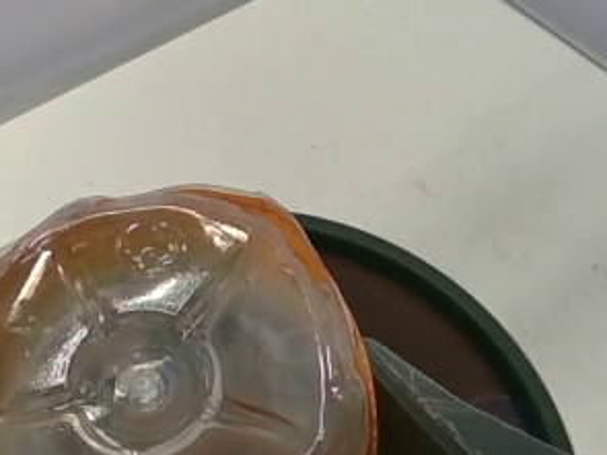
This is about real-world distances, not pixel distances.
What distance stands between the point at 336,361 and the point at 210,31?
2.157 feet

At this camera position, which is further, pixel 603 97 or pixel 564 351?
pixel 603 97

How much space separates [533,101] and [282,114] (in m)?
0.221

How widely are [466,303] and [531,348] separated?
0.304 m

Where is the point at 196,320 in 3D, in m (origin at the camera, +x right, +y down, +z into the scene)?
(-0.014, 0.012, 0.105)

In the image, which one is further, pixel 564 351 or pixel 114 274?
pixel 564 351

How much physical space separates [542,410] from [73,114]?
0.479 m

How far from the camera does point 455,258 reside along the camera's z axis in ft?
2.020

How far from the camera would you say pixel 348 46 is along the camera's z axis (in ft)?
2.432

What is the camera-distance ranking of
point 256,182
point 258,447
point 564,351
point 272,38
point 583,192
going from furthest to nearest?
1. point 272,38
2. point 583,192
3. point 256,182
4. point 564,351
5. point 258,447

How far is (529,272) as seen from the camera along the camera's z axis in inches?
24.33

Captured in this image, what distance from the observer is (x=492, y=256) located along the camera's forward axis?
0.622 metres

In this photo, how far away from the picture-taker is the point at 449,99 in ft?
2.357

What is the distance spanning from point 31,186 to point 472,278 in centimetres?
33.4

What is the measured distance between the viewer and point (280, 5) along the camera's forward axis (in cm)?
76.4

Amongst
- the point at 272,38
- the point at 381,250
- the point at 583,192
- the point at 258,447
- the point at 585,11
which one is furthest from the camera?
the point at 585,11

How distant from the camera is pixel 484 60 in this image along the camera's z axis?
75.7 cm

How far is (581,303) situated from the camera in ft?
1.996

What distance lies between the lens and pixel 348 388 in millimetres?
104

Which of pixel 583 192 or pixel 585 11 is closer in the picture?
pixel 583 192

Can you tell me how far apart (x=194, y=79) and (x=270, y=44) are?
83 mm

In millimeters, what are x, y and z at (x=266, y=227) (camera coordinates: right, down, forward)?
(-5, 0, 113)

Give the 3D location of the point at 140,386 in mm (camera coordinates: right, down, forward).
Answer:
(-21, 20, 100)
